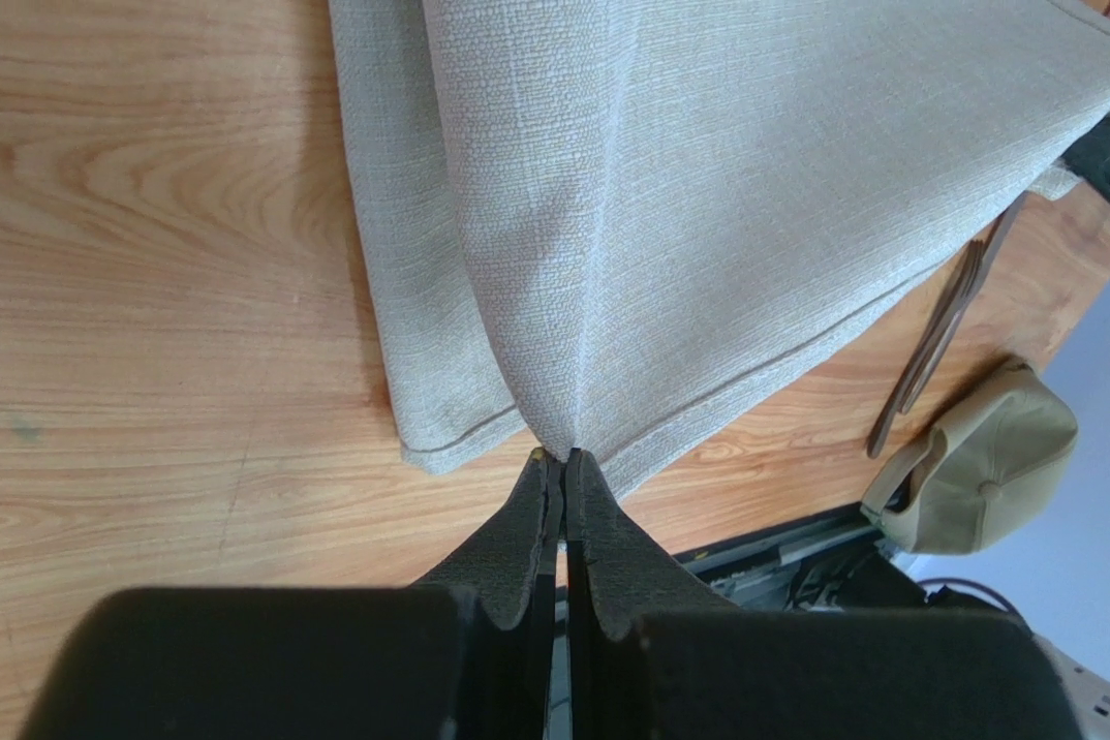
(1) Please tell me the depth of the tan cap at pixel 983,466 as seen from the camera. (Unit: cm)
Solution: 55.8
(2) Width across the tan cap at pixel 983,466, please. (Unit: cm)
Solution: 17.5
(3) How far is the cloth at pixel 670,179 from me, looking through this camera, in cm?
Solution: 18.8
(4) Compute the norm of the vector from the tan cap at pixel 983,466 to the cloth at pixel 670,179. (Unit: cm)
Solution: 50.6
